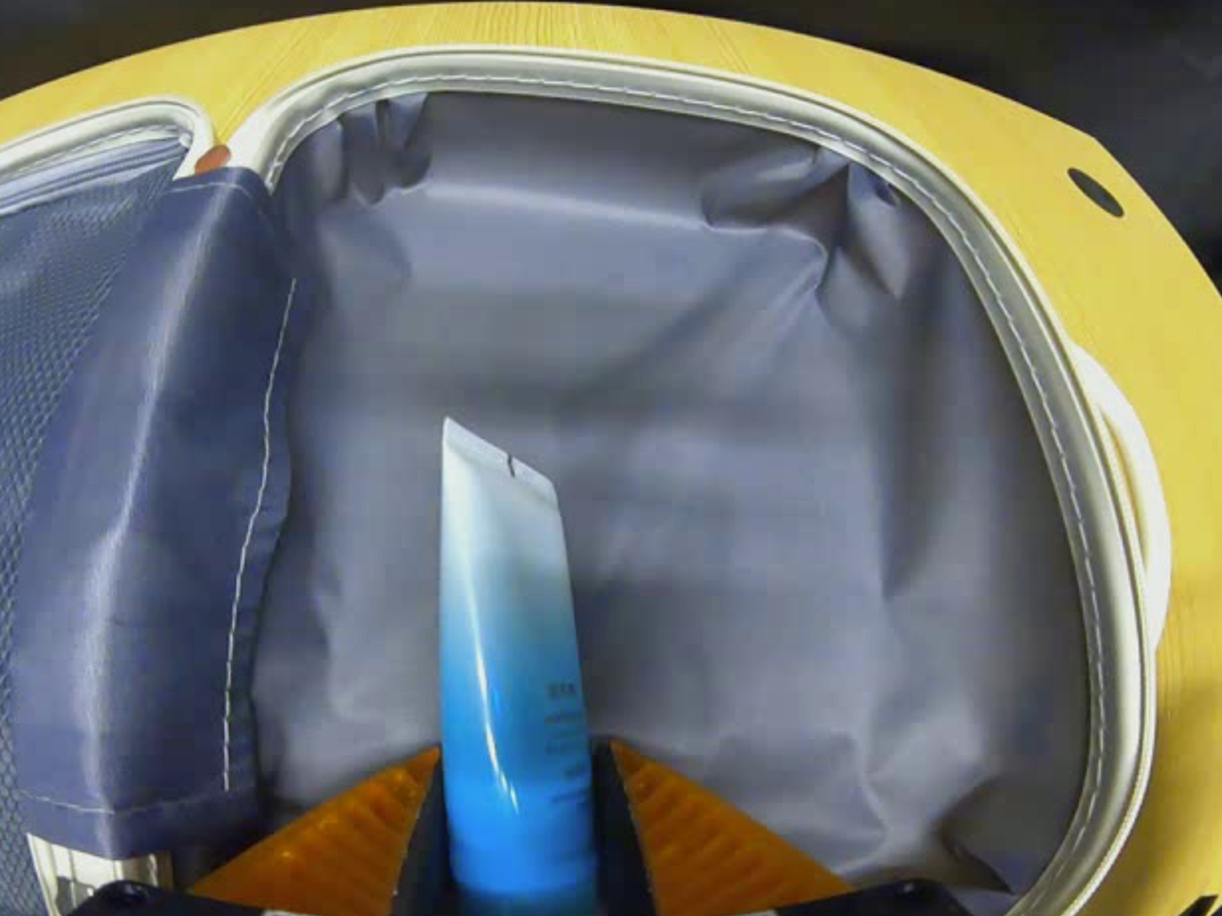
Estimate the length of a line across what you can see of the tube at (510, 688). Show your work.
Actual size ~ 2.7 cm
Endpoints: (439, 692), (580, 686)
Size in the image = sqrt((580 - 439)**2 + (692 - 686)**2) = 141 px
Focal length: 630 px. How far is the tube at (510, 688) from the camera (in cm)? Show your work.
Distance from the camera = focal length * actual size / size in the image = 630 * 2.7 / 141 = 12.1 cm
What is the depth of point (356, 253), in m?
0.162
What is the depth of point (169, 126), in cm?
12.5
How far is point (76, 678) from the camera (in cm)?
7.2
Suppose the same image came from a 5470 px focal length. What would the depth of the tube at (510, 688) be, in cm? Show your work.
Distance from the camera = focal length * actual size / size in the image = 5470 * 2.7 / 141 = 104.7 cm
